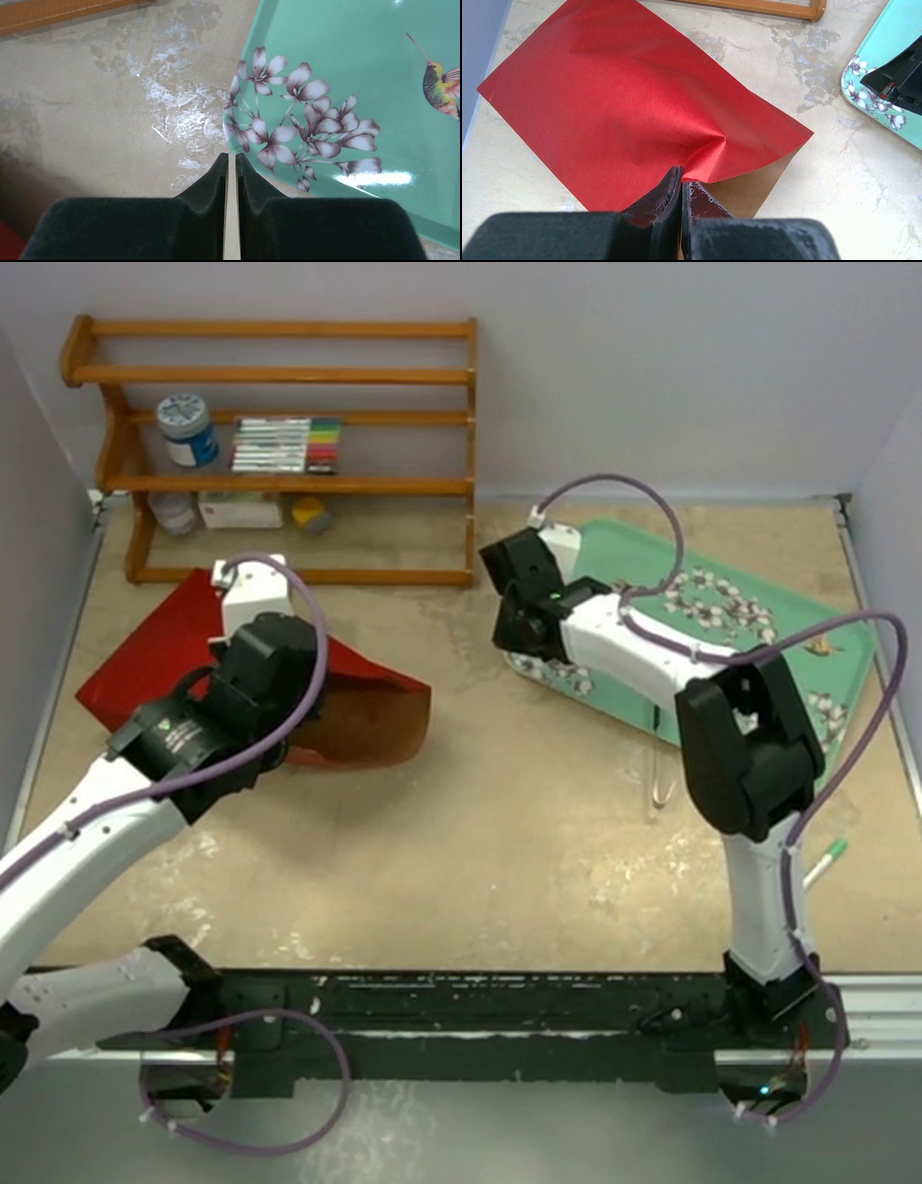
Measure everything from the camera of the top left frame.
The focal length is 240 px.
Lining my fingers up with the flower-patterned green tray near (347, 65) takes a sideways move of four inches right.
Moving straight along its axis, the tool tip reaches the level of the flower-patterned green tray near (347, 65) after three inches.
